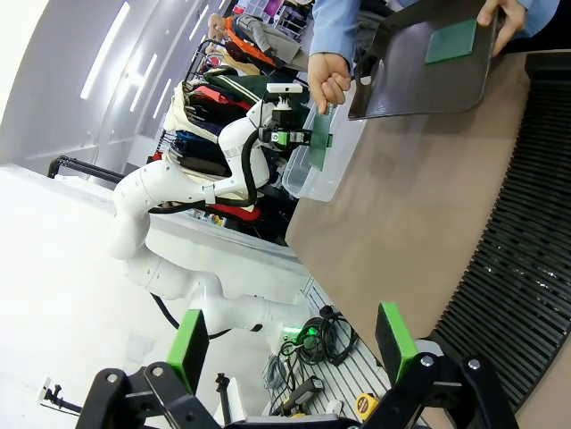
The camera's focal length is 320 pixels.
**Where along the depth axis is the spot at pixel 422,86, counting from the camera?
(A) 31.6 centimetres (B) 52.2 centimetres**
B

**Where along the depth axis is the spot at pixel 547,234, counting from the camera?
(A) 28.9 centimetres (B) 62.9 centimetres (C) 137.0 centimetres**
A

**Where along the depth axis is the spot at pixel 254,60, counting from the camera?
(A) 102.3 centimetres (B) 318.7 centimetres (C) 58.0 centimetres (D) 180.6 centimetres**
B

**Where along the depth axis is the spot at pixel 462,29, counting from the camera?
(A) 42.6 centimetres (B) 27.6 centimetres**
A

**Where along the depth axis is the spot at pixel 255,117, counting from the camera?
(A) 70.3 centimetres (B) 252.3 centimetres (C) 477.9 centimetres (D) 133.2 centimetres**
A

